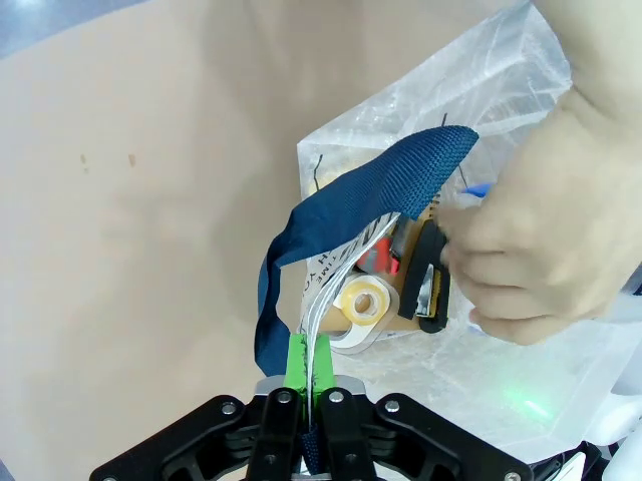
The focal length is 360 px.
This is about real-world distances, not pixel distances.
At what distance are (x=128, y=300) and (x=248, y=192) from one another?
0.558ft

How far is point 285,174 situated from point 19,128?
1.027ft

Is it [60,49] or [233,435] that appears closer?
[233,435]

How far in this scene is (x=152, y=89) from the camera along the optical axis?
33.7cm

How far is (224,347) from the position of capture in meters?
0.377

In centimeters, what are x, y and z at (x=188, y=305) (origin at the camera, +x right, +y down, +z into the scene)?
(-13.1, 6.0, 36.4)

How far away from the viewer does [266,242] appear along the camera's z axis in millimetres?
384

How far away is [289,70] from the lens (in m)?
0.377

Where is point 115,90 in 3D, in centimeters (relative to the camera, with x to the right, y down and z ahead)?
(-21.1, -16.9, 32.5)

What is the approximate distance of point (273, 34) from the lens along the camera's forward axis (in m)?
0.368

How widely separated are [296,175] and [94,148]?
0.221 metres

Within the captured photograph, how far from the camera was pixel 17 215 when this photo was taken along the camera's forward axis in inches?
11.81

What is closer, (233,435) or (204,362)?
(233,435)

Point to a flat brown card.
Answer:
(405,324)

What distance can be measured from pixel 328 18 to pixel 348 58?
60 mm

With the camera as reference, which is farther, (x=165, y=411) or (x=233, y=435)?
(x=165, y=411)

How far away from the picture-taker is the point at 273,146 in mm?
379

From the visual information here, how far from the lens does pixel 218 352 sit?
1.232ft

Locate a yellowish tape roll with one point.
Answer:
(362, 300)
